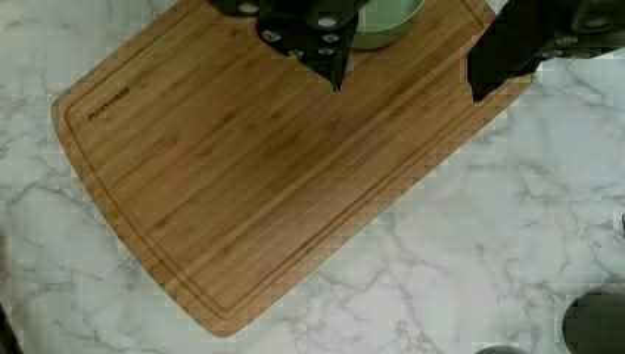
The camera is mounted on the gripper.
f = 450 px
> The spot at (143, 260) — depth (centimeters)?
43.0
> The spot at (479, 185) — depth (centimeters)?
44.7
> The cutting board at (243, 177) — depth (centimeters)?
43.8
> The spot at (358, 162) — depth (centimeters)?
43.9
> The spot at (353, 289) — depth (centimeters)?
43.6
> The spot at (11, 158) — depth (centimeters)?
46.3
